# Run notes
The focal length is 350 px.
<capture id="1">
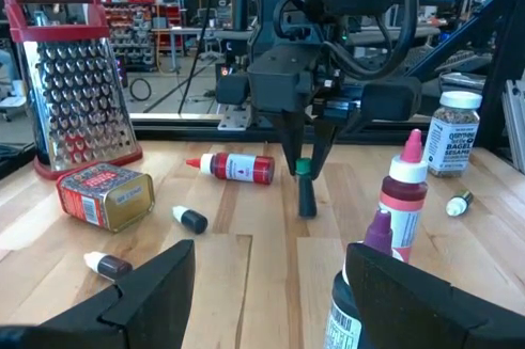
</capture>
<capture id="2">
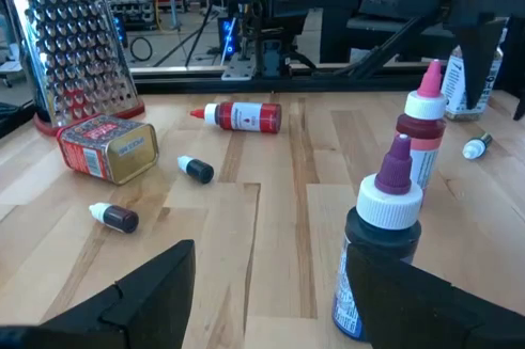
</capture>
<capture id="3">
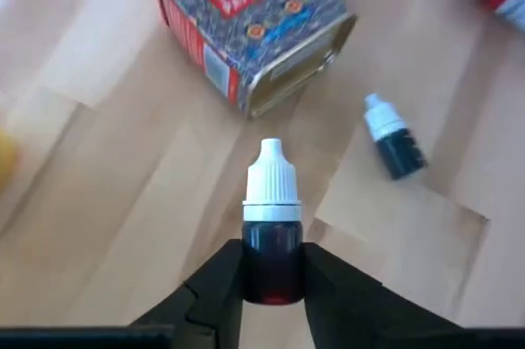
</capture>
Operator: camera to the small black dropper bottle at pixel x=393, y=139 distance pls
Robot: Estimated at 17.9 centimetres.
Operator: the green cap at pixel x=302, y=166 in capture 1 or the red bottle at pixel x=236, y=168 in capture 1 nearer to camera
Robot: The nearer one is the green cap.
